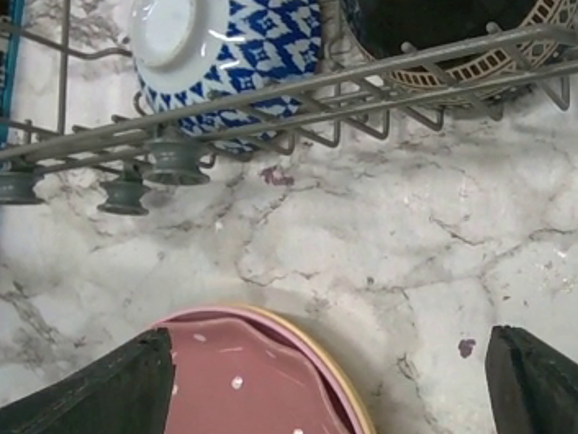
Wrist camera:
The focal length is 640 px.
**Question:** Compute the norm of the vector from point x=272, y=59 to point x=110, y=226. In mm, please. No need to be exact.
**Answer:** The segment joining point x=272, y=59 and point x=110, y=226 has a length of 194 mm.

**Question:** Depth to point x=272, y=59, please. In mm, please. No need to be exact.
**Answer:** The depth of point x=272, y=59 is 327 mm.

**Question:** Check whether the distance from the camera to point x=110, y=226 exceeds 1000 mm.
**Answer:** no

**Question:** Let me know the depth of point x=249, y=12. In mm, please. No need to be exact.
**Answer:** Along the camera's viewing axis, point x=249, y=12 is 324 mm out.

**Question:** When you look at this picture and think about how far things are from the camera, which would you say is nearer, point x=426, y=246 or point x=144, y=271?
**Answer:** Of point x=144, y=271 and point x=426, y=246, the one nearer the lens is point x=426, y=246.

**Question:** How far is point x=179, y=339 from where the picture was taken (mm)? No need to be exact.
**Answer:** Point x=179, y=339 is at a depth of 360 mm.

**Question:** Please compute the straight-line distance between point x=179, y=339 and point x=249, y=12. In mm, please. No need to be exact.
**Answer:** As the crow flies, point x=179, y=339 to point x=249, y=12 is 177 mm.

**Question:** How far away from the viewer does point x=270, y=159 sit (mm)? No need to be exact.
**Answer:** From the look of it, point x=270, y=159 is 374 mm from the camera.

